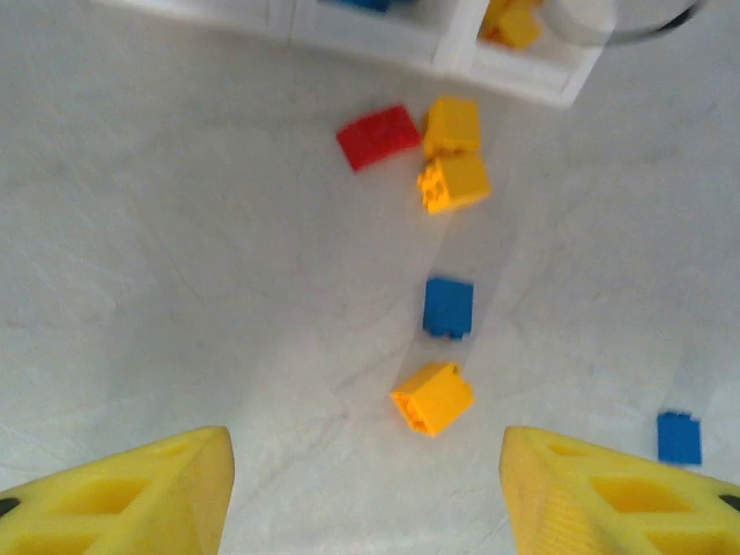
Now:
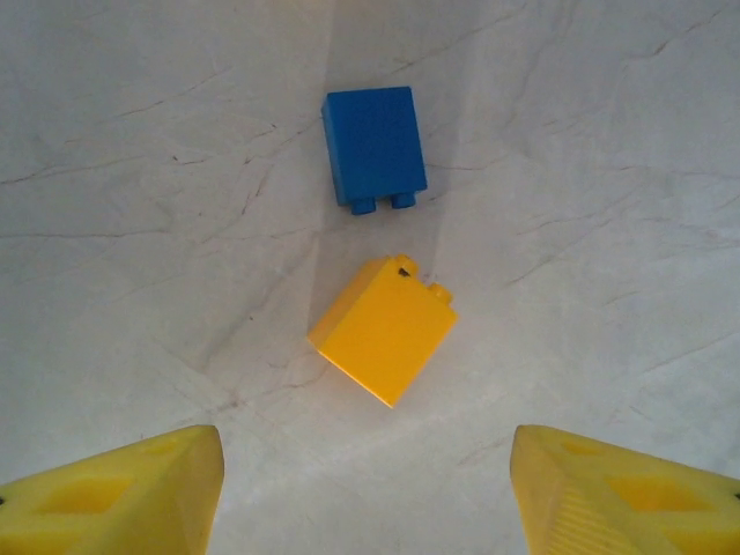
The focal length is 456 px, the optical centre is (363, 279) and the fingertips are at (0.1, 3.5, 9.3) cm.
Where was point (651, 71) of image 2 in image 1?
[590, 307]
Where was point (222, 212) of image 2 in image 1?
[368, 316]
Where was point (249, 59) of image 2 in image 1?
[400, 247]
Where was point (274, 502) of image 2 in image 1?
[349, 481]
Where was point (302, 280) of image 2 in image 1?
[396, 361]
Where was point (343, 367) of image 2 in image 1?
[407, 413]
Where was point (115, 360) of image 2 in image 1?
[297, 373]
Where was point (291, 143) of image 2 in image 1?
[408, 293]
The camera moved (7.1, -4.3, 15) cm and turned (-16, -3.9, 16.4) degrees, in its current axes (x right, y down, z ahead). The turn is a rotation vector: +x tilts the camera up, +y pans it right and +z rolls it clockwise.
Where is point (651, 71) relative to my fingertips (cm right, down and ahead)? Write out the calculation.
Same point in image 1: (590, 307)
Lens distortion: small
Without the rotation = (590, 307) rotated by (16, 3.9, -16.4) degrees = (620, 102)
Shift in x = 620 - 651 = -31 px
Pixels from centre = 620 - 363 = 257 px
Depth = (focal length * move right - pixels from centre * move ahead) / shift = (456 * 7.1 - 257 * 15) / (-31) = (3237.6 - 3855) / (-31) = -617.4 / (-31) = 19.9 cm
Right of the camera ≈ 12.7 cm
Down from the camera ≈ -9.3 cm
From the fingertips = (right, down, depth) - fingertips = (12.7, -9.3, 19.9) - (0.1, 3.5, 9.3) = (12.6, -12.8, 10.6) cm
Between the fingers? no
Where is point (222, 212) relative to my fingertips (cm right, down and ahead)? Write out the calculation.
Same point in image 1: (368, 316)
Lens distortion: small
Without the rotation = (368, 316) rotated by (16, 3.9, -16.4) degrees = (391, 181)
Shift in x = 391 - 222 = 169 px
Pixels from centre = 391 - 363 = 28 px
Depth = (focal length * move right - pixels from centre * move ahead) / shift = (456 * 7.1 - 28 * 15) / 169 = (3237.6 - 420) / 169 = 2817.6 / 169 = 16.7 cm
Right of the camera = (x - centre x) * depth / focal length = (222 - 363) * 16.7 / 456 = -5.2 cm
Down from the camera = (y - centre y) * depth / focal length = (212 - 279) * 16.7 / 456 = -2.5 cm
From the fingertips = (right, down, depth) - fingertips = (-5.2, -2.5, 16.7) - (0.1, 3.5, 9.3) = (-5.3, -6.0, 7.4) cm
Between the fingers? no
